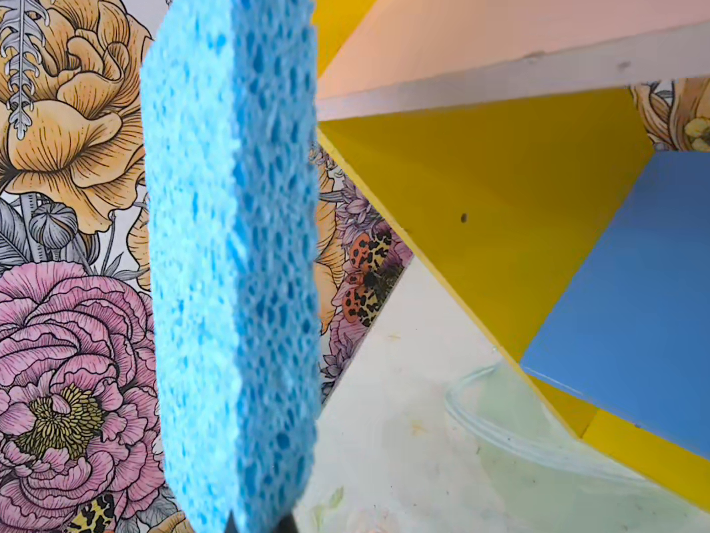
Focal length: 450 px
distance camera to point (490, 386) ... 54.9 cm
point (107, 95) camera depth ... 47.4 cm
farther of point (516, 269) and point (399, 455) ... point (399, 455)
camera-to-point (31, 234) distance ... 44.2 cm
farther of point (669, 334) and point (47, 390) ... point (47, 390)
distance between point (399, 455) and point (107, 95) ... 52.9 cm
